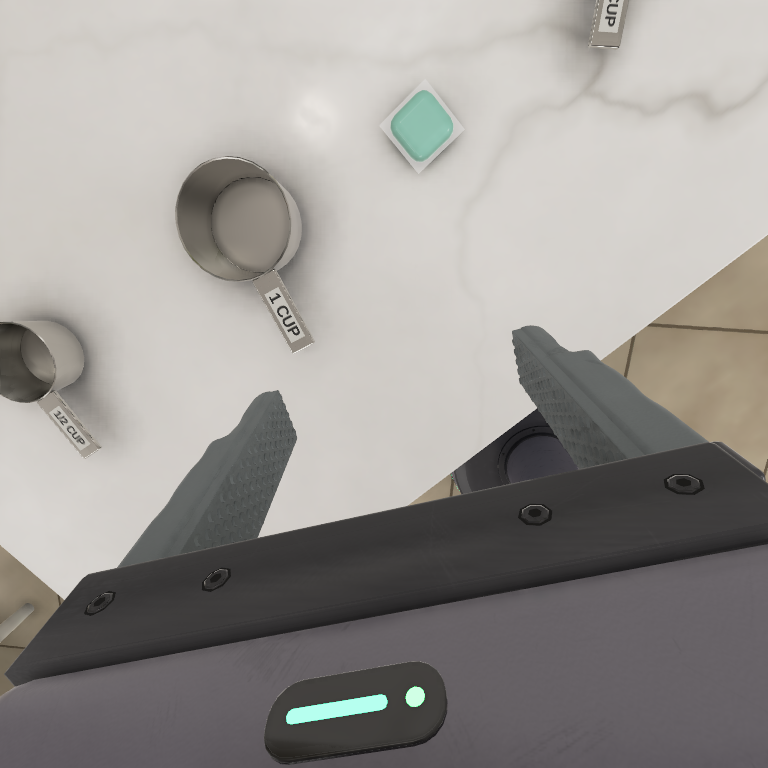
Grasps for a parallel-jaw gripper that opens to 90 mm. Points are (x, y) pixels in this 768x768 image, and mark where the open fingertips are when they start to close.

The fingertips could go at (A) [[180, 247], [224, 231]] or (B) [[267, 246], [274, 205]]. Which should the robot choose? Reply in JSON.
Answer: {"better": "A", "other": "too_narrow"}

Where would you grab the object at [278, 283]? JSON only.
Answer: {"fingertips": [[244, 291], [308, 195]]}

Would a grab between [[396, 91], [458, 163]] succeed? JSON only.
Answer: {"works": true}

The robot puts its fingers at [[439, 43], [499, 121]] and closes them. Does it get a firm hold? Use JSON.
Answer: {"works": false, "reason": "misses"}

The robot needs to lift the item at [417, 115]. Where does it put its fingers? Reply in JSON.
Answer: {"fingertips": [[387, 163], [457, 96]]}

